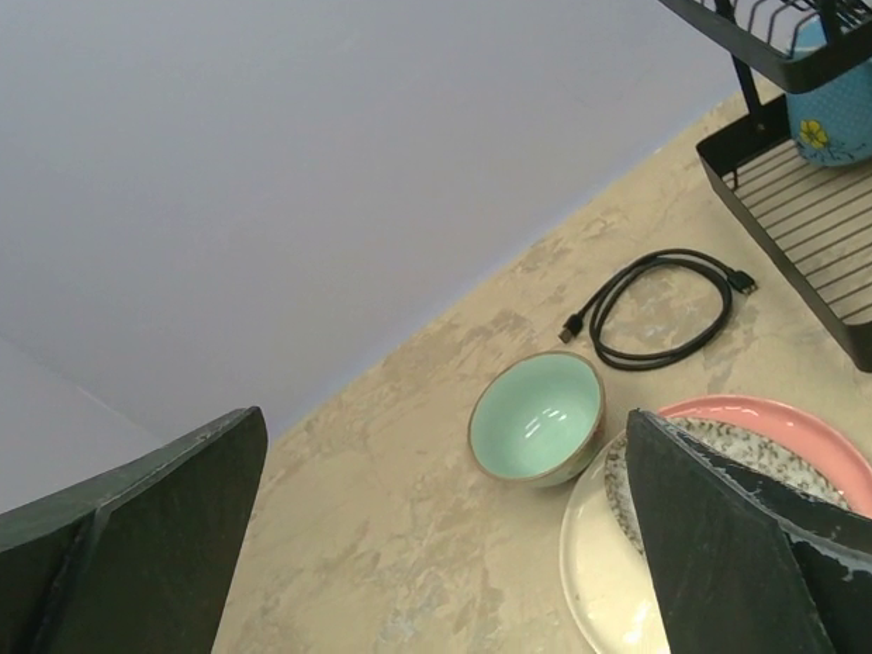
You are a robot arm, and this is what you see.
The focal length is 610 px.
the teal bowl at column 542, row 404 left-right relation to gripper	right
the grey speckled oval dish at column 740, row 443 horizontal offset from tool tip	190 mm right
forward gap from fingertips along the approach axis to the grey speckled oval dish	132 mm
